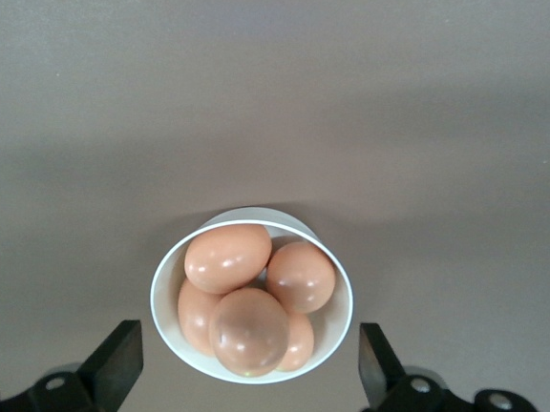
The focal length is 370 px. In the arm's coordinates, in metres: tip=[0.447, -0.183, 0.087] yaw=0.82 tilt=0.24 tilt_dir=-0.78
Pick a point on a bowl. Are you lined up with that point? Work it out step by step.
Bowl: at (329, 320)
Spot straight below the gripper: (259, 266)
Error right in the image ≈ 0.043 m
Error up in the image ≈ -0.043 m
Image right, in the arm's axes = (cos(yaw), sin(yaw)) = (cos(0.82), sin(0.82)) = (0.682, 0.731)
Image up, in the arm's axes = (-sin(yaw), cos(yaw)) = (-0.731, 0.682)
Move = error right · image right + error up · image up = 0.043 · (0.682, 0.731) + (-0.043) · (-0.731, 0.682) = (0.061, 0.002) m
Target = tip + move = (0.447, -0.183) + (0.061, 0.002) = (0.508, -0.181) m
Distance to move = √(0.061² + 0.002²) = 0.061 m
Lined up (within 0.02 m)? 0.061 ≥ 0.02, so no
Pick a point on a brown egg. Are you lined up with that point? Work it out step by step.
Brown egg: at (225, 257)
Spot straight below the gripper: (259, 266)
Error right in the image ≈ -0.018 m
Error up in the image ≈ 0.011 m
Image right, in the arm's axes = (cos(yaw), sin(yaw)) = (cos(0.82), sin(0.82)) = (0.682, 0.731)
Image up, in the arm's axes = (-sin(yaw), cos(yaw)) = (-0.731, 0.682)
Move = error right · image right + error up · image up = -0.018 · (0.682, 0.731) + 0.011 · (-0.731, 0.682) = (-0.020, -0.006) m
Target = tip + move = (0.447, -0.183) + (-0.020, -0.006) = (0.427, -0.189) m
Distance to move = √((-0.020)² + (-0.006)²) = 0.021 m
Lined up (within 0.02 m)? 0.021 ≥ 0.02, so no
